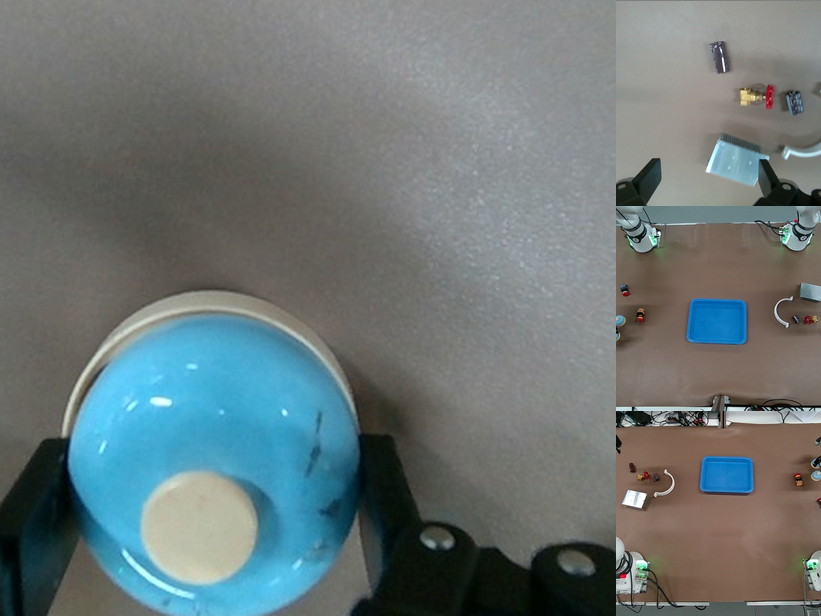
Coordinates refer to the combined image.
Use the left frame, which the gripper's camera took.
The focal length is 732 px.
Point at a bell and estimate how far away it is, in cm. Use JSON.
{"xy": [222, 437], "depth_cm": 12.5}
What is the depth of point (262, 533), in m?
0.125
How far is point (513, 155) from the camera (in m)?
0.154
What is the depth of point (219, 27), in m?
0.157
